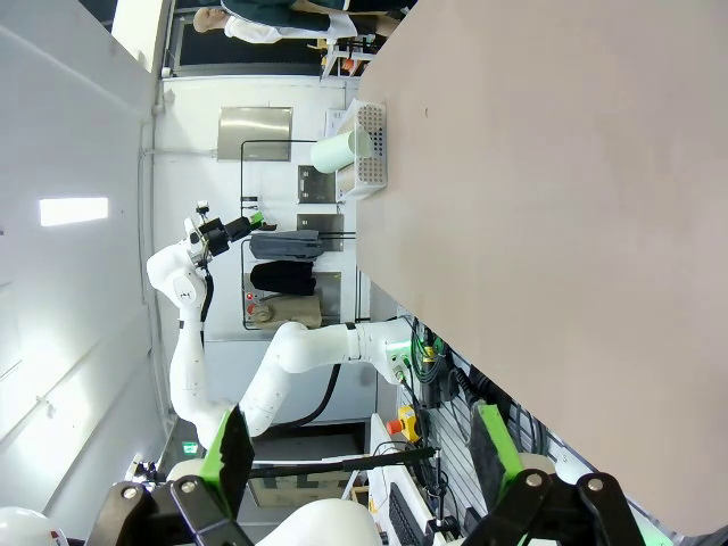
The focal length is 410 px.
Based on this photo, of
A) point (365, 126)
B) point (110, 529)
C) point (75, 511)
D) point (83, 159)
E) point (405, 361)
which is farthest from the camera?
point (83, 159)

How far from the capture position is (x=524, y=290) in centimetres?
40.1

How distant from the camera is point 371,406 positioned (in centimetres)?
443.5

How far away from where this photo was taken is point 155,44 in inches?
118.03

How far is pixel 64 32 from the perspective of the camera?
1609 millimetres

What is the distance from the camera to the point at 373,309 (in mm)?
4240

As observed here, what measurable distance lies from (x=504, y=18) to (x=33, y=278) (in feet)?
7.549

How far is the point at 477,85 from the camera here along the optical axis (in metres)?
0.468

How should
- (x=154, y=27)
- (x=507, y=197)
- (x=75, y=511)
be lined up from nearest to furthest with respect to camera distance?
1. (x=507, y=197)
2. (x=75, y=511)
3. (x=154, y=27)

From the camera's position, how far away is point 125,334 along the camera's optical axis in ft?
9.464

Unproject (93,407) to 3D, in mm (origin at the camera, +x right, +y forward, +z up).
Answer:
(-1783, 2214, -784)

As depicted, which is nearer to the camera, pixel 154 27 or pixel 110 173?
pixel 110 173

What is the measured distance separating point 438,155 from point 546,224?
0.290 metres

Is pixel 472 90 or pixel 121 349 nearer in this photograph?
pixel 472 90

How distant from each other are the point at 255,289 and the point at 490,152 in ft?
12.397

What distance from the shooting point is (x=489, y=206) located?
0.464m

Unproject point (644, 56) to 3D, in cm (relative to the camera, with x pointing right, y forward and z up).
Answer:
(19.9, 21.4, 16.6)

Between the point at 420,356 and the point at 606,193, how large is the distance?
0.787 m

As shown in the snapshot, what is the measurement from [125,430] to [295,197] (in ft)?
8.695

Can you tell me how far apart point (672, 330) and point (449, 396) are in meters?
0.717

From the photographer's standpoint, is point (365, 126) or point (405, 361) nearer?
point (365, 126)

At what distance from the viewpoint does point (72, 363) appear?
2015mm

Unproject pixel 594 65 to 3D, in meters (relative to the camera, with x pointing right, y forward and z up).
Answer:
(0.187, 0.267, 0.182)
